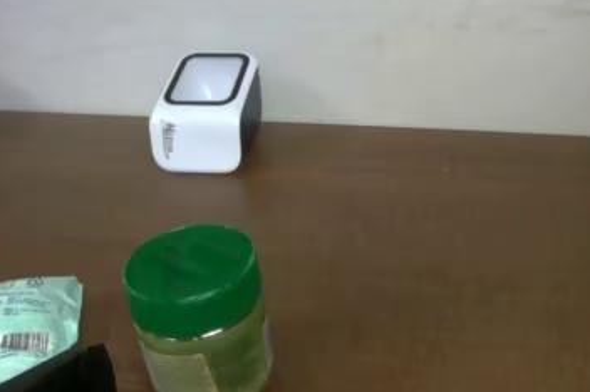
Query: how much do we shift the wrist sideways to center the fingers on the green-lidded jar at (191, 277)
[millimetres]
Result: left 85
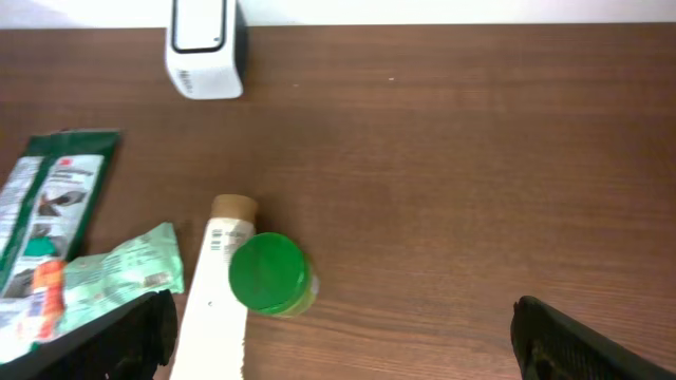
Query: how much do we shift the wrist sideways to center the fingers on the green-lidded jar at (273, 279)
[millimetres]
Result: left 53
